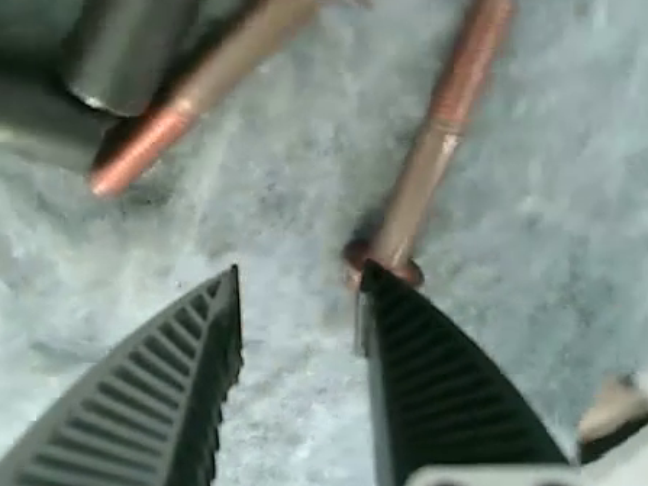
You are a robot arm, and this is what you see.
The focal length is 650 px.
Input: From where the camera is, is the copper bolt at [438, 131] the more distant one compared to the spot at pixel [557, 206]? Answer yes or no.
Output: no
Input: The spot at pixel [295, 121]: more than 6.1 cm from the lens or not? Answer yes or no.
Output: yes
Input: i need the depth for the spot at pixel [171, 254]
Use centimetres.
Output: 16.2 cm
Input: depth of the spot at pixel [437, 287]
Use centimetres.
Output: 18.8 cm
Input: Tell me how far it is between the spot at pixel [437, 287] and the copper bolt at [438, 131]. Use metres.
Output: 0.053 m
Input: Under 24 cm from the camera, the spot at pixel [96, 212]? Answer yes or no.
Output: yes
